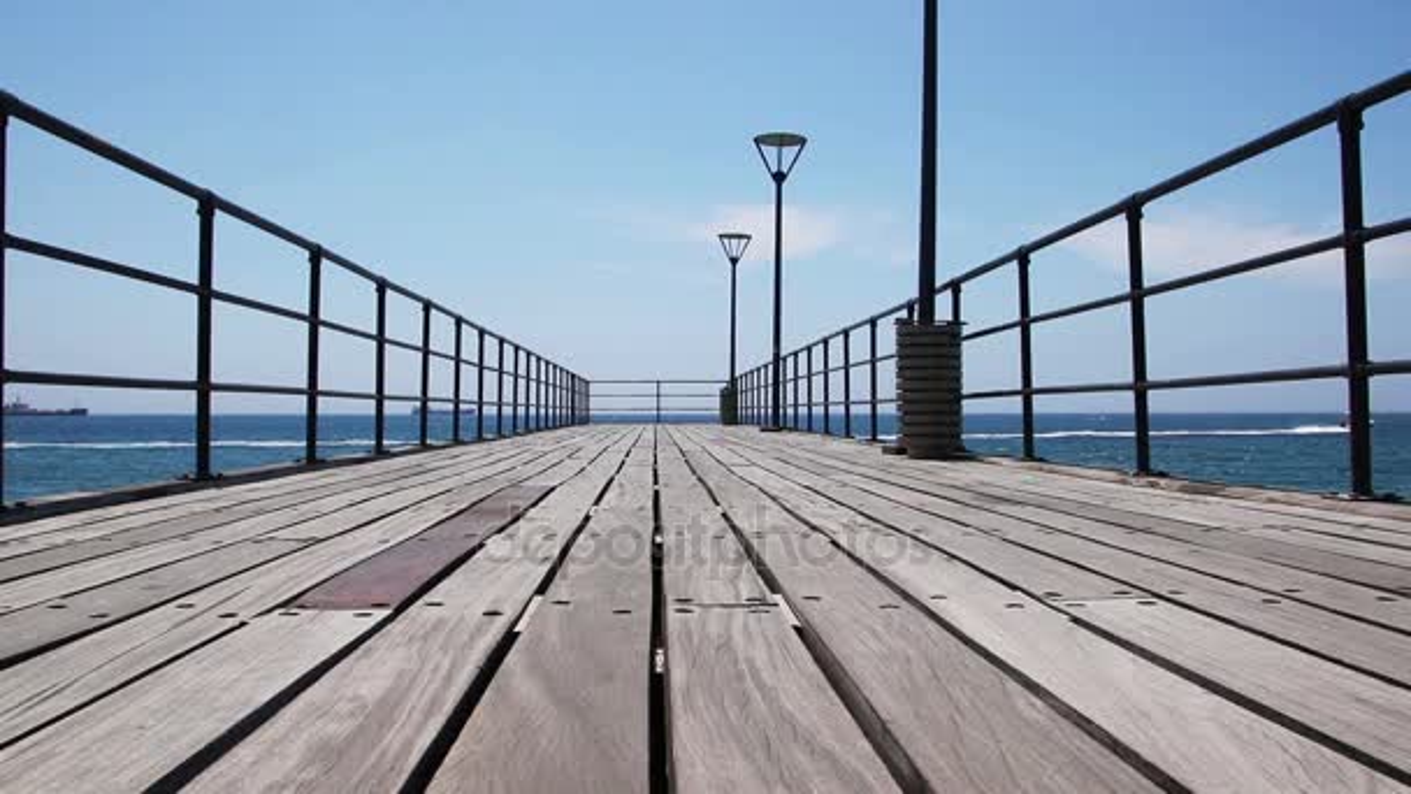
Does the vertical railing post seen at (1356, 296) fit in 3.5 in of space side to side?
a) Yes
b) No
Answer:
a) Yes
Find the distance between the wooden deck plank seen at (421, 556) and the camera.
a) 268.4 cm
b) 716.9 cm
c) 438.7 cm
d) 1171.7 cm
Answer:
a) 268.4 cm
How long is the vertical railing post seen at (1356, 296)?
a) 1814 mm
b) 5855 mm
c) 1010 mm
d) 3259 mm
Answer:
c) 1010 mm
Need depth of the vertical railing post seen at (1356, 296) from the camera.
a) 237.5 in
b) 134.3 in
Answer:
b) 134.3 in
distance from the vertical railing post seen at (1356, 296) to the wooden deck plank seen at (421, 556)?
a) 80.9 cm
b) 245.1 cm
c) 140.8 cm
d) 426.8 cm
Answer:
b) 245.1 cm
